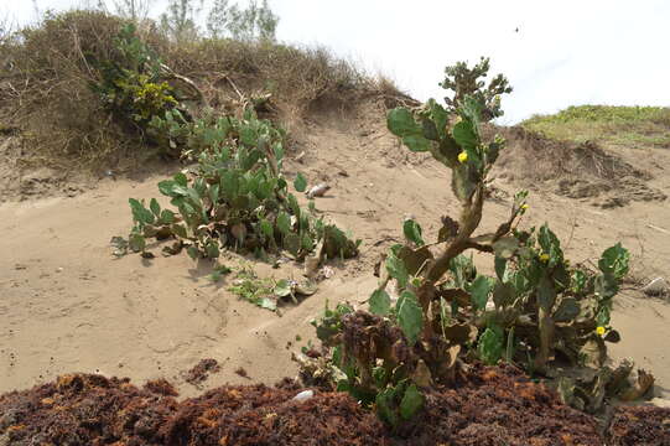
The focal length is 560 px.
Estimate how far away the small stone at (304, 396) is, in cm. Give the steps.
Edges: (293, 400), (314, 391)
True size ≈ 9.1 cm
Size in pixels = √((314 − 293)² + (400 − 391)²) = 23 px
Distance from the camera = focal length × true size / size in pixels = 560 × 9.1 / 23 = 221.6 cm
